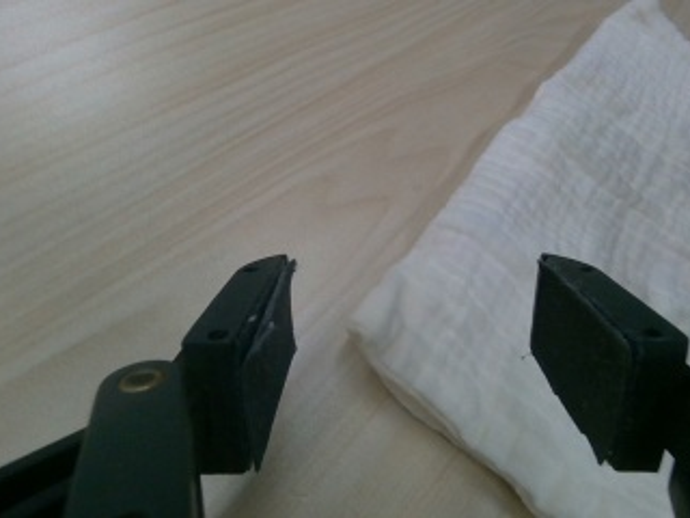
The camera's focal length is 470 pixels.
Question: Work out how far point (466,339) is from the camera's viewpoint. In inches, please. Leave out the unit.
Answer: 6

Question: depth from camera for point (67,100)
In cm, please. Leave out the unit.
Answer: 17

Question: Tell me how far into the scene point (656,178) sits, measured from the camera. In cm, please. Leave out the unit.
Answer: 21

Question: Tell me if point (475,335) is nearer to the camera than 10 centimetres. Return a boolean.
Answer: false

